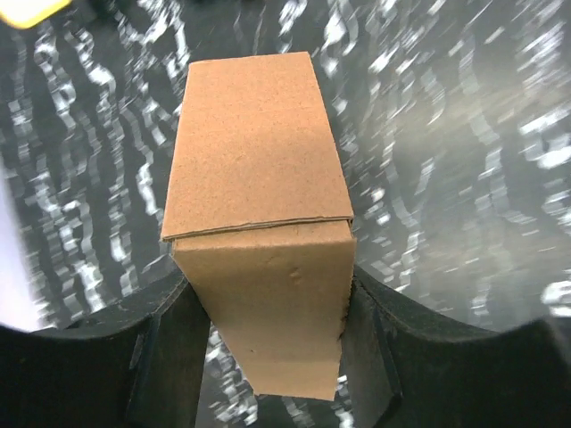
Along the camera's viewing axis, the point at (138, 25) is 13.5 inches out.
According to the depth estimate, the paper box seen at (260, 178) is 4.0 inches from the camera.
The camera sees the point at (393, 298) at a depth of 3.7 inches.
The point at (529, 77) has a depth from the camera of 10.3 inches.
